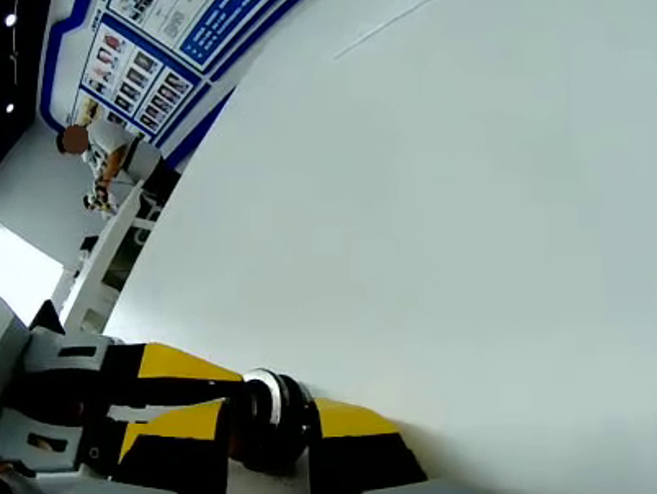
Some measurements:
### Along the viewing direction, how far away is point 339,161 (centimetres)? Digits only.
22.8

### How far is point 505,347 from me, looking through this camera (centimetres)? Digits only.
9.4

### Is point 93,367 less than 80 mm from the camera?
no

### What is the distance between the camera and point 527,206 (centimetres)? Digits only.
11.2

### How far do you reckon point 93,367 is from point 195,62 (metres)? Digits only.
2.822

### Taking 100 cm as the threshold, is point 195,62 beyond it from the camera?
yes

